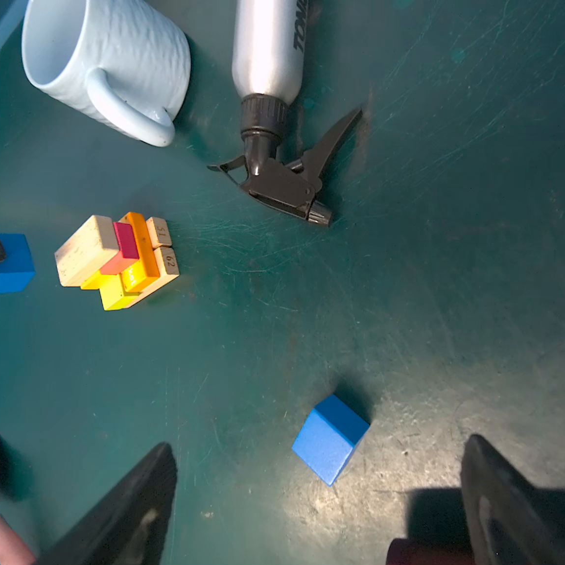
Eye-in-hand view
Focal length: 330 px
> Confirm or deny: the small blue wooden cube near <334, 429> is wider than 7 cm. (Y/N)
N
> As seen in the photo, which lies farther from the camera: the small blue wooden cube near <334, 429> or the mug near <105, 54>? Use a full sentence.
Measured from the camera, the farther of the small blue wooden cube near <334, 429> and the mug near <105, 54> is the mug.
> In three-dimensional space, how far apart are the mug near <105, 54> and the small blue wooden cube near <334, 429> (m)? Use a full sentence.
The 3D distance between the mug near <105, 54> and the small blue wooden cube near <334, 429> comes to 0.278 m.
